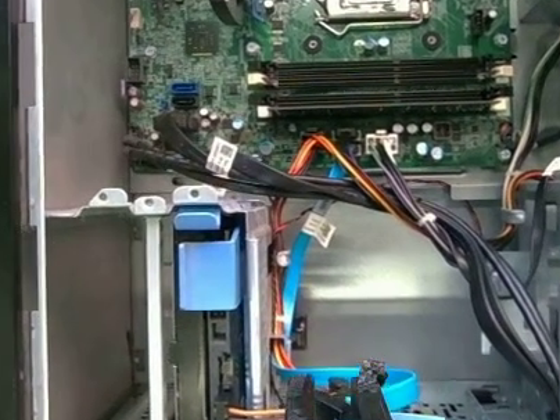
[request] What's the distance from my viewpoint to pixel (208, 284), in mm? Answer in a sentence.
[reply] Measured from the camera, pixel (208, 284) is 215 millimeters away.
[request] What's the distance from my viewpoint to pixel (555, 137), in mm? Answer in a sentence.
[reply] Measured from the camera, pixel (555, 137) is 340 millimeters away.
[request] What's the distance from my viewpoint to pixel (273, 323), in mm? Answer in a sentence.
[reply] Measured from the camera, pixel (273, 323) is 291 millimeters away.
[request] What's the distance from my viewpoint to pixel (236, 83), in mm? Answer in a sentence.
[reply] Measured from the camera, pixel (236, 83) is 349 millimeters away.
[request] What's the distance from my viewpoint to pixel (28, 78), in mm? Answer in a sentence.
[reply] Measured from the camera, pixel (28, 78) is 205 millimeters away.
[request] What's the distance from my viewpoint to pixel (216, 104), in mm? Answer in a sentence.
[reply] Measured from the camera, pixel (216, 104) is 351 millimeters away.
